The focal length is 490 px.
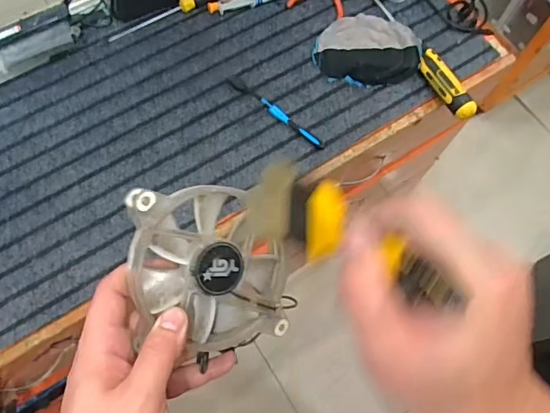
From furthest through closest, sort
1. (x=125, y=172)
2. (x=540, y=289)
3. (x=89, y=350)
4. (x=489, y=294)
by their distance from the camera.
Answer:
(x=540, y=289) > (x=125, y=172) > (x=89, y=350) > (x=489, y=294)

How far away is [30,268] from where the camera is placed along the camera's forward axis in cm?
68.2

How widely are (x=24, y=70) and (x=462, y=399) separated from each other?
0.777m

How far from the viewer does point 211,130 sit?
30.56 inches

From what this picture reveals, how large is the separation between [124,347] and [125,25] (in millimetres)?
654

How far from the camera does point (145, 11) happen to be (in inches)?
32.39

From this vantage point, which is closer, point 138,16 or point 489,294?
point 489,294

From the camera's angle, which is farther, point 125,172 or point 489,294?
point 125,172

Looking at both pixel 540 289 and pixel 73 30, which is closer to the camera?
pixel 73 30

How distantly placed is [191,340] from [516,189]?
162.4cm

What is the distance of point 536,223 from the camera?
66.00 inches

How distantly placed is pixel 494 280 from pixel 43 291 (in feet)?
2.033

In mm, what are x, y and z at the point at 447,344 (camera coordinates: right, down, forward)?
(76, 60, 220)

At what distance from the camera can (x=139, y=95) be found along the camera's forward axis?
0.785m

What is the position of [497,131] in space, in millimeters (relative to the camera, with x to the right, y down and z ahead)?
(777, -262, 1747)

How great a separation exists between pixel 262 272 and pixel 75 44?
0.605 meters

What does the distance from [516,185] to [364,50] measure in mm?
1131

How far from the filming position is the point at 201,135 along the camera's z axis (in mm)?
772

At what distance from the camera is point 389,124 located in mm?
802

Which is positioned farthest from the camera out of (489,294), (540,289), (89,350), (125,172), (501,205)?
(501,205)

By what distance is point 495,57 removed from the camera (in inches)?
33.80

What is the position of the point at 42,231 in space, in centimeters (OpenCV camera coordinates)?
(-33.5, 3.6, 70.3)

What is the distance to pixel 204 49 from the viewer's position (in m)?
0.830
